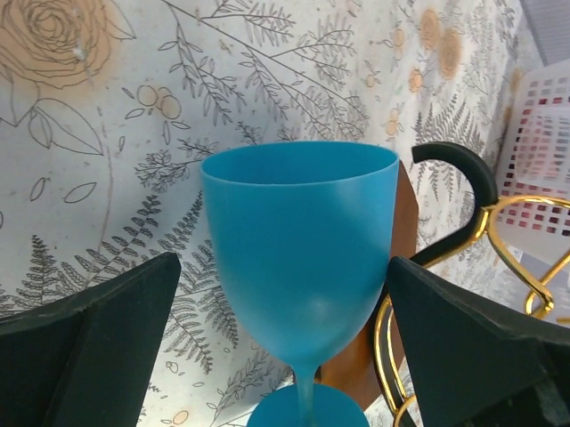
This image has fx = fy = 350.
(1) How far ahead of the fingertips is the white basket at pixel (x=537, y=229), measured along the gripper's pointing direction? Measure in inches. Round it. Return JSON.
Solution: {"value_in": 6}
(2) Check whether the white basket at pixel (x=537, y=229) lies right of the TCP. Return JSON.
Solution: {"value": true}
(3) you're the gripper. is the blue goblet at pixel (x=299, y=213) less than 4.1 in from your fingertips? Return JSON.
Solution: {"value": true}
